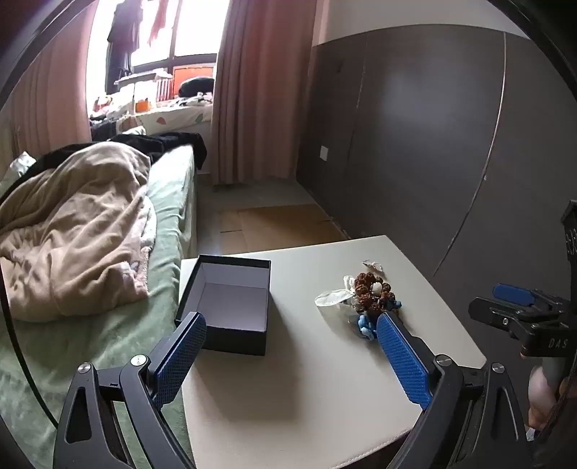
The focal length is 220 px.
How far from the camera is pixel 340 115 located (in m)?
1.075

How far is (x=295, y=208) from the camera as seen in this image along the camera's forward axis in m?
1.425

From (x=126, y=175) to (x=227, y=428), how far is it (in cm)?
59.3

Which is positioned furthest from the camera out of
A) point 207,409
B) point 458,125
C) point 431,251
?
point 431,251

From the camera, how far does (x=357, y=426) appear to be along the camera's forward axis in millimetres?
179

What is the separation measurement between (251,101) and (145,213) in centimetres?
122.8

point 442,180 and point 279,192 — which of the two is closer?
point 442,180

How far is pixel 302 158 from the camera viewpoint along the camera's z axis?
1.609 metres

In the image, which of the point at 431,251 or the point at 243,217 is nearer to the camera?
the point at 431,251

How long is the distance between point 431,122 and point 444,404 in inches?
33.92

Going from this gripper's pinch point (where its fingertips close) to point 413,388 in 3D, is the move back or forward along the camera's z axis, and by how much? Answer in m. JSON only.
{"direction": "back", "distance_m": 0.067}

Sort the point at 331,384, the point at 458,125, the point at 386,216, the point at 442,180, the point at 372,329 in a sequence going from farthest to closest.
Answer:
the point at 386,216 > the point at 442,180 > the point at 458,125 > the point at 372,329 > the point at 331,384

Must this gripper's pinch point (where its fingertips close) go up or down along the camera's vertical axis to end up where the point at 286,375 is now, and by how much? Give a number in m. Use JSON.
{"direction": "down", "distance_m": 0.110}

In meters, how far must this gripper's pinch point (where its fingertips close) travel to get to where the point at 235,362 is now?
0.156

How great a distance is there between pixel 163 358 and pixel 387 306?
30.1 cm

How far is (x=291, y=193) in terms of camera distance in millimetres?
1599

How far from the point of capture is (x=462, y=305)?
566 mm

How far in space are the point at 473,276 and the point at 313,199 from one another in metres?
1.203

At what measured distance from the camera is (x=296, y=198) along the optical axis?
1537 mm

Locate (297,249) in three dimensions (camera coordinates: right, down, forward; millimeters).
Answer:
(14, -1, 411)

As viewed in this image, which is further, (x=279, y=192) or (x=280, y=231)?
(x=279, y=192)

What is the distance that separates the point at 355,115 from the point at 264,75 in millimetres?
707

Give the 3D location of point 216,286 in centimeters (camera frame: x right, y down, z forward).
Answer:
(-11.1, 5.5, 31.8)

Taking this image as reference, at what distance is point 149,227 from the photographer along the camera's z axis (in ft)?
1.344

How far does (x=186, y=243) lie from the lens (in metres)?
0.543

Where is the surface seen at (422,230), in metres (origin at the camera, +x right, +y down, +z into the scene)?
(0.495, -0.074, 0.725)

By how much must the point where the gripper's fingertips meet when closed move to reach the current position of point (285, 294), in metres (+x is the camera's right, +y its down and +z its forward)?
(-0.007, 0.032, 0.197)
